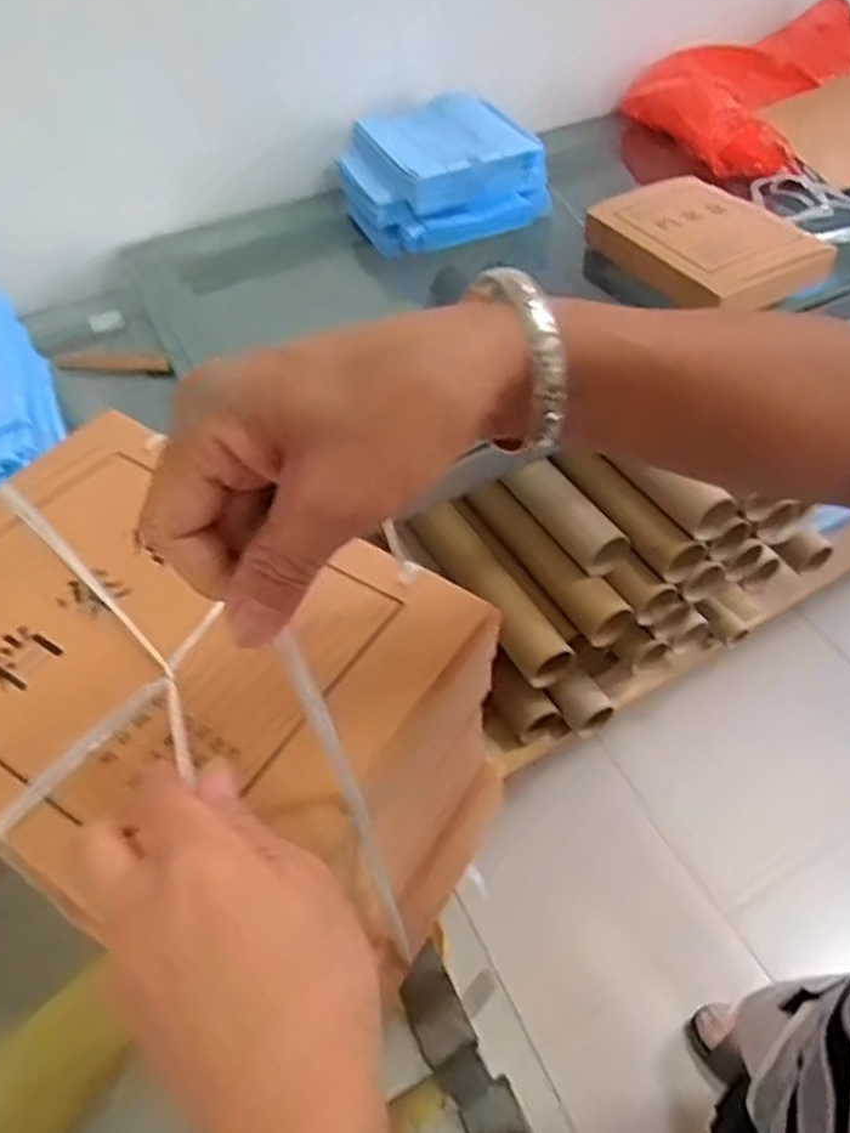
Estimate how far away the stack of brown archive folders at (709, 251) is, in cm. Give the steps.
Edges: (599, 203), (799, 292)
Physical span ~ 32.8 cm
Apparent span = sqrt((799 - 599)**2 + (292 - 203)**2) = 219 px
Focal length ~ 750 px
Depth = focal length * physical span / apparent span = 750 * 32.8 / 219 = 112.3 cm
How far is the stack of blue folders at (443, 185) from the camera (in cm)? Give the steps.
Edges: (346, 204), (545, 150)
Physical span ~ 35.6 cm
Apparent span = sqrt((545 - 346)**2 + (204 - 150)**2) = 206 px
Depth = focal length * physical span / apparent span = 750 * 35.6 / 206 = 129.6 cm
